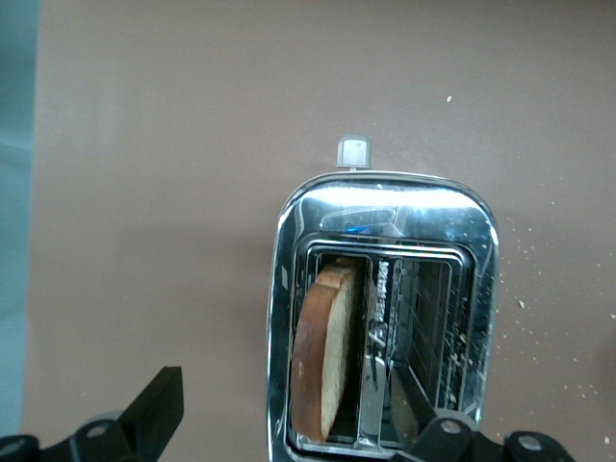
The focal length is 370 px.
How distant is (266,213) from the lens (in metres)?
0.43

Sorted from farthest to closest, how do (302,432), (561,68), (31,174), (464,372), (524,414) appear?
1. (31,174)
2. (524,414)
3. (561,68)
4. (464,372)
5. (302,432)

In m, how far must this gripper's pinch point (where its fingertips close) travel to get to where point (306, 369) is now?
0.05

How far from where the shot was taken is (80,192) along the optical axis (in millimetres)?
454

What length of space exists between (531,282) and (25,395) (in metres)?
0.65

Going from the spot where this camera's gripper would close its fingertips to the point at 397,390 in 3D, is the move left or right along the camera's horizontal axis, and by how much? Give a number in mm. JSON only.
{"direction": "right", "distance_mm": 42}

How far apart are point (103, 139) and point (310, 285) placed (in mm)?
348

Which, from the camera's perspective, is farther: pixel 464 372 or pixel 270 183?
pixel 270 183

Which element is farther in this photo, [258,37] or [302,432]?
[258,37]

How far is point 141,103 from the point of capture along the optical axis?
1.426 ft

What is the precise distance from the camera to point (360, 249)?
0.806ft

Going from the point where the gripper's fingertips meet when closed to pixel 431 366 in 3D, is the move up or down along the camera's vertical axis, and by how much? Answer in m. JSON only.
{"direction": "down", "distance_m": 0.029}

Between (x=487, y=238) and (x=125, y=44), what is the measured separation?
17.34 inches

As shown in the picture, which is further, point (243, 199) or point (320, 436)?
point (243, 199)

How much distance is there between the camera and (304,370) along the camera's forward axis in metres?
0.21

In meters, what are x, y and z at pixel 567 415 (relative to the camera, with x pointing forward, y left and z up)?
(0.426, -0.295, -0.207)

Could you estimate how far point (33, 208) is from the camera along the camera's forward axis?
463 millimetres

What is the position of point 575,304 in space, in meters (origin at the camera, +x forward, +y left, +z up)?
(0.411, -0.294, -0.077)

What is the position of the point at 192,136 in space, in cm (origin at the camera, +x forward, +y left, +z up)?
(43.2, 13.8, 11.5)

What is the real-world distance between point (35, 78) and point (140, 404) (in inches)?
19.28

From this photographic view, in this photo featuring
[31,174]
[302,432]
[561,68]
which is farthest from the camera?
[31,174]

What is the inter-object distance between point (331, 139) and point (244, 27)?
15.7 centimetres

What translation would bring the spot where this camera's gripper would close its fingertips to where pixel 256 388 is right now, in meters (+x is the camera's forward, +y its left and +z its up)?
(0.295, 0.057, -0.127)

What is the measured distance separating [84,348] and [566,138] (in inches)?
24.56

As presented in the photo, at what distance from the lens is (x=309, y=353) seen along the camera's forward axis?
0.688 ft

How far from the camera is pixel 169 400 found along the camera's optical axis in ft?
0.45

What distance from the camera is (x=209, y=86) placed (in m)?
0.42
